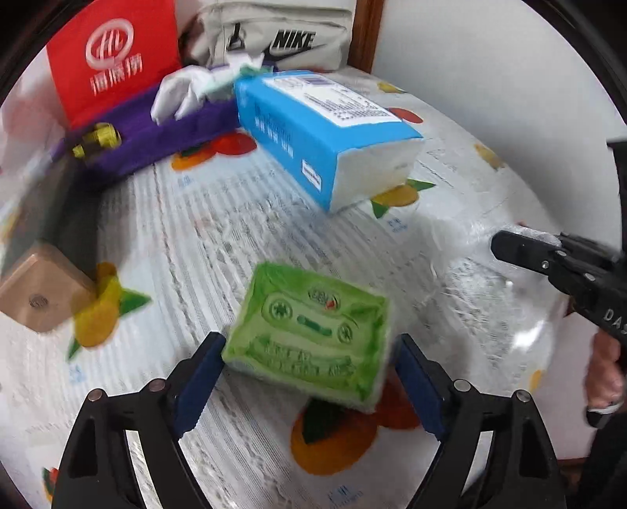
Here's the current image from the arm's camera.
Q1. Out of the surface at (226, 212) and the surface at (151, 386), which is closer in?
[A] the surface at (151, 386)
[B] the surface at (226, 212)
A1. A

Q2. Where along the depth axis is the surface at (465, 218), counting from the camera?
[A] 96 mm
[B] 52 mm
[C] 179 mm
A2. C

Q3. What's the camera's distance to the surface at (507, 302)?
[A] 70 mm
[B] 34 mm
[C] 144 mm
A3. C

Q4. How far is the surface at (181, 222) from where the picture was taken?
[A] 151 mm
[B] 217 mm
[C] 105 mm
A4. A

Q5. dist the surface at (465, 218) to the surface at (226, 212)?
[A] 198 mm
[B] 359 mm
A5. A

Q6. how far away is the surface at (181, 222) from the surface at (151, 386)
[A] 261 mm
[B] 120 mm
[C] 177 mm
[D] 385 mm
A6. B

